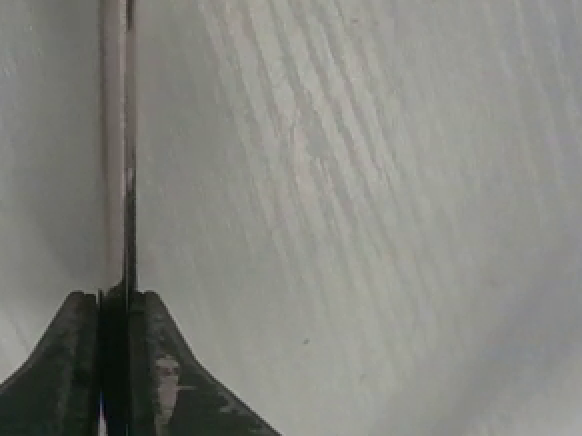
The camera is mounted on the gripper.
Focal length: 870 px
How far back from the lens is the surface at (381, 349)?
16.9 cm.
Would you say the surface at (29, 45) lies more than 7 cm from where the camera is?
Yep.
How far is the surface at (133, 247) from where the picture was taken?
15.0 cm.
